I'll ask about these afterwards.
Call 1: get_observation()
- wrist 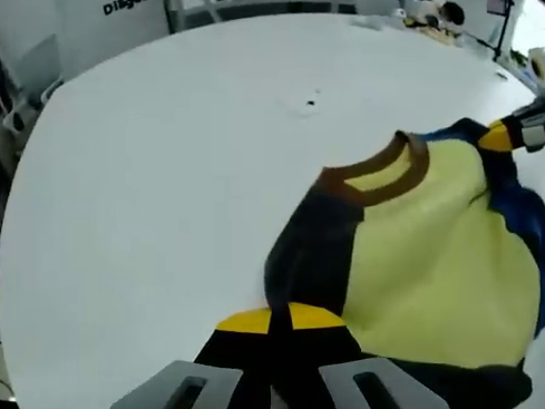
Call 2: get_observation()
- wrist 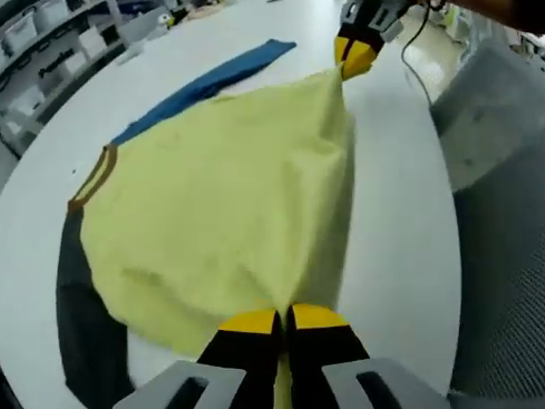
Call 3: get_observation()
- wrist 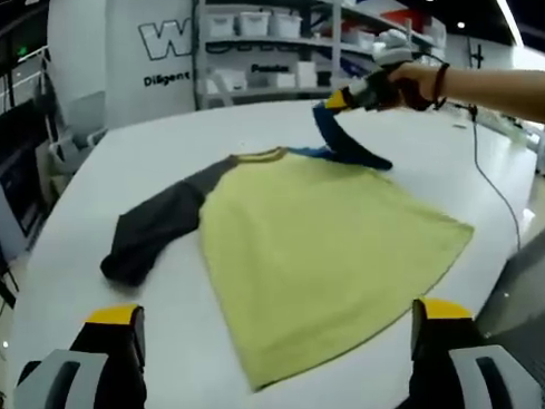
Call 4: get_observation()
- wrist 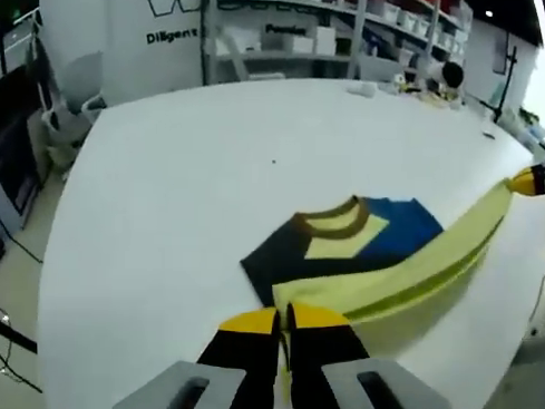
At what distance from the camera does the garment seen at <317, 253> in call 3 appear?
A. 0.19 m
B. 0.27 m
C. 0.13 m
B
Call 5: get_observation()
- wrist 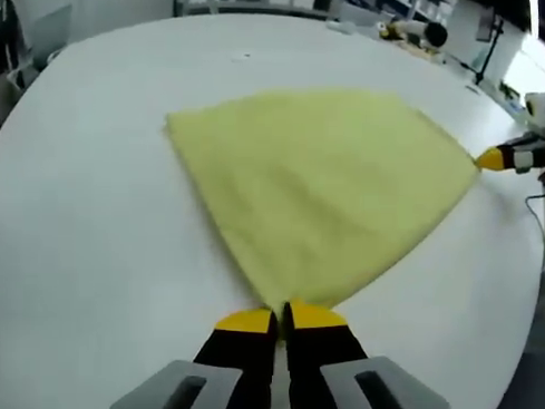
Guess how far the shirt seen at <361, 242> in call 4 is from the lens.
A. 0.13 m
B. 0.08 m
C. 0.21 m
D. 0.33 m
D
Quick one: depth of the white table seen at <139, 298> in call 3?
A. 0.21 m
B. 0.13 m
A
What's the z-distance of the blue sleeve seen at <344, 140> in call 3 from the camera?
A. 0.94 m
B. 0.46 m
B
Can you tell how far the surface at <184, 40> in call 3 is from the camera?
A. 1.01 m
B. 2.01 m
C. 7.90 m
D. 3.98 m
B
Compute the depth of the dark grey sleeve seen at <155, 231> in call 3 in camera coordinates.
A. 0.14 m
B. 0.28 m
B
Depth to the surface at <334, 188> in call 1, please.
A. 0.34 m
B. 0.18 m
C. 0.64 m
B
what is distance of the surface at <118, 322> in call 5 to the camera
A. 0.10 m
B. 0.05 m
A
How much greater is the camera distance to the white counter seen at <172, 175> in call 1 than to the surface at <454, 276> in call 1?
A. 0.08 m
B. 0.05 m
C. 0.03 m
A
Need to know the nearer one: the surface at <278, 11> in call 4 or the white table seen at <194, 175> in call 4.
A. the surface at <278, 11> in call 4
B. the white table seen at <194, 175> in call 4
B
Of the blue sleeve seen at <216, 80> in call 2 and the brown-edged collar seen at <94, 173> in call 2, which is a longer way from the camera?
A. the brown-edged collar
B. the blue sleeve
B
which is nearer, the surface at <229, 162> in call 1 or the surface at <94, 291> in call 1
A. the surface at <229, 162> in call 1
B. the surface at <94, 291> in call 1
B
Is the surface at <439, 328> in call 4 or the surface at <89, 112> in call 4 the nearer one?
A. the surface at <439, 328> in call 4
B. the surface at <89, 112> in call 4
A
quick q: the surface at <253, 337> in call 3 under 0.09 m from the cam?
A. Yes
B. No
B
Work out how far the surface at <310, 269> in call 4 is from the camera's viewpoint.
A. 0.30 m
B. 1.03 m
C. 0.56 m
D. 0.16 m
A
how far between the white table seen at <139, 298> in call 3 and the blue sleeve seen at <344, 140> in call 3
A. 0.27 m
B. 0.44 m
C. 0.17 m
B
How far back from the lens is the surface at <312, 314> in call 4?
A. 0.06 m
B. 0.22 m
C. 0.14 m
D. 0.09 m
D
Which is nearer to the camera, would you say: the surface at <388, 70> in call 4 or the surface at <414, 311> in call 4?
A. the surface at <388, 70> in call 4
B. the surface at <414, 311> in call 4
B
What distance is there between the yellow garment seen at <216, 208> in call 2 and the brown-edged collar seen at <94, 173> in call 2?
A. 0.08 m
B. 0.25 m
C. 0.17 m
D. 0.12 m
B
